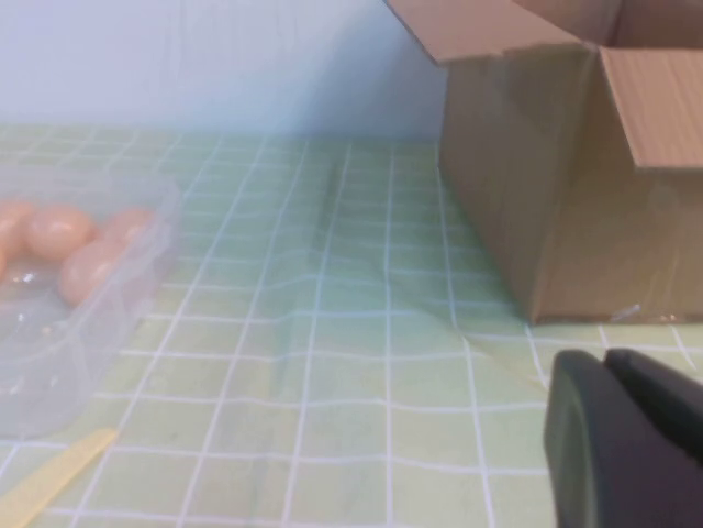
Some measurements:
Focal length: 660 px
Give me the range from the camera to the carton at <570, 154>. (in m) 0.379 m or so.
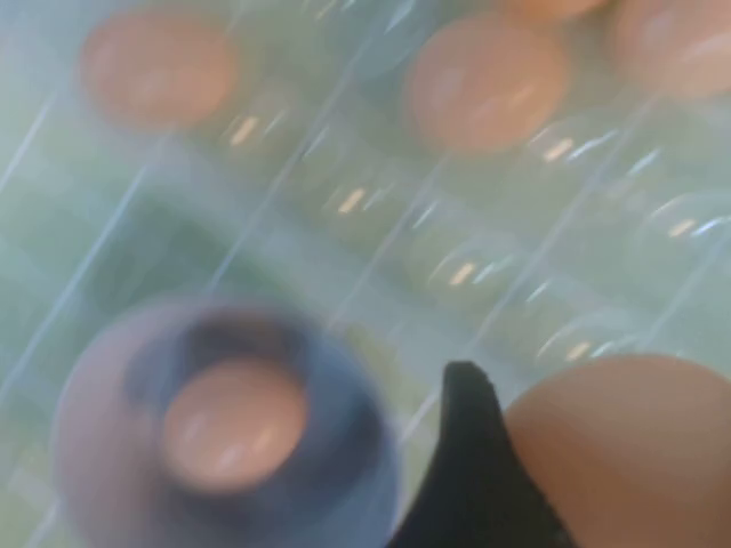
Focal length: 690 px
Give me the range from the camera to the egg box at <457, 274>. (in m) 0.259 m or so.
